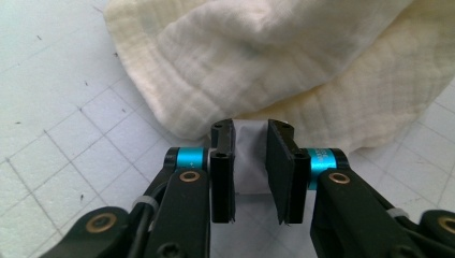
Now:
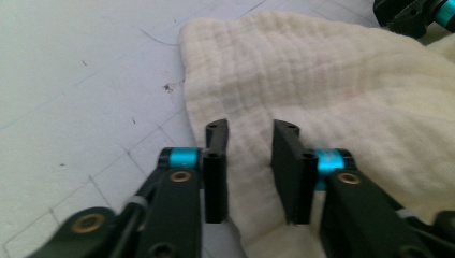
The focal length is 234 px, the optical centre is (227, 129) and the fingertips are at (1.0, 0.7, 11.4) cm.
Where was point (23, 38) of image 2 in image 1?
out of view
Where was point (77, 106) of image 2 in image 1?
[33, 74]
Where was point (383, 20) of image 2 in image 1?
out of view
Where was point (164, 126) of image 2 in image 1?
[114, 86]
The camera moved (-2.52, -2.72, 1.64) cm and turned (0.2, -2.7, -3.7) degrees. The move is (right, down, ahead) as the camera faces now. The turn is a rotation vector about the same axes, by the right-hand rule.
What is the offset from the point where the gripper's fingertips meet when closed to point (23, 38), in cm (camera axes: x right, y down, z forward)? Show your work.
Match in image 1: out of view, so can't triangulate
Depth by eye: about 15.4 cm
Right of the camera: about -13.6 cm
Down from the camera: about -6.0 cm
From the fingertips = (right, down, depth) - fingertips = (-13.6, -6.0, 15.4) - (1.0, 0.7, 11.4) = (-14.6, -6.7, 4.0) cm
Is that point where the fingertips would close? no
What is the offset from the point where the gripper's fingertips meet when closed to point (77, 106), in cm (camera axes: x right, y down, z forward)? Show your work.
Match in image 1: (33, 74)
Lens distortion: small
Corrected for the turn = (33, 74) rotated by (-0.2, 2.7, 3.7) degrees = (55, 65)
Shift in y = 65 - 106 = -41 px
Pixels from centre = 65 - 129 = -64 px
Depth = (focal length * move down - pixels from centre * move ahead) / shift = (234 * (-2.72) - (-64) * 1.64) / (-41) = (-636.48 - (-104.96)) / (-41) = -531.52 / (-41) = 13.0 cm
Right of the camera = (x - centre x) * depth / focal length = (77 - 227) * 13.0 / 234 = -8.3 cm
Down from the camera = (y - centre y) * depth / focal length = (106 - 129) * 13.0 / 234 = -1.3 cm
From the fingertips = (right, down, depth) - fingertips = (-8.3, -1.3, 13.0) - (1.0, 0.7, 11.4) = (-9.3, -2.0, 1.6) cm
Is that point where the fingertips would close? no
